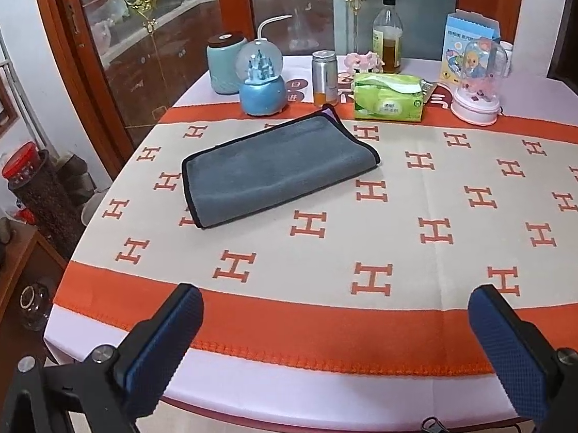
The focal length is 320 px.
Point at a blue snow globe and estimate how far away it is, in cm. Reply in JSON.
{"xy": [263, 95], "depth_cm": 60.2}
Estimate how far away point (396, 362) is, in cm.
30.3
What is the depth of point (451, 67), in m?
0.72
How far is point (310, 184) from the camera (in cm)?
47.4
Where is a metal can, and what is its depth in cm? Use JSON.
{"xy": [324, 61], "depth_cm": 59.1}
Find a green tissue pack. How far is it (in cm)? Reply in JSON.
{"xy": [381, 95], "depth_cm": 57.8}
